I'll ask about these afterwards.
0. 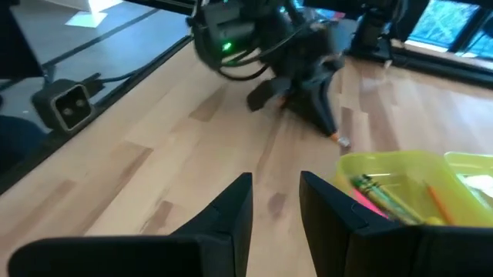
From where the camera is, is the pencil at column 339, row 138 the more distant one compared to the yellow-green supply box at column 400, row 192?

Yes

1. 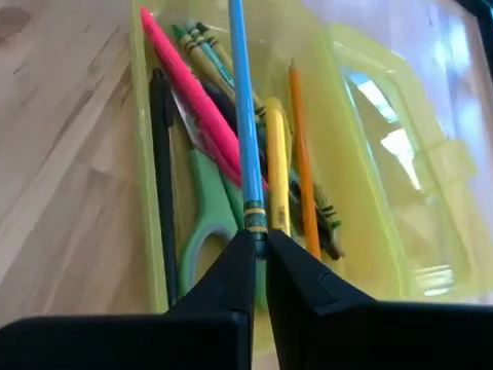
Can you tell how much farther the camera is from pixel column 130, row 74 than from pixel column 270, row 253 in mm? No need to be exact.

About 112 mm

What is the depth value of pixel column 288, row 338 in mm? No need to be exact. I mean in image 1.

About 74 mm

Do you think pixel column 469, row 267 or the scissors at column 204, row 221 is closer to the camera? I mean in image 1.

The scissors at column 204, row 221

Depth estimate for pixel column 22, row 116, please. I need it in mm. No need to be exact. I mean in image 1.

About 163 mm

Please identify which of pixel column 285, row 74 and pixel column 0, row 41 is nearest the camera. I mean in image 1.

Pixel column 0, row 41

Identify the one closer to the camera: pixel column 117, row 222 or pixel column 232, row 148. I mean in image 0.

Pixel column 117, row 222

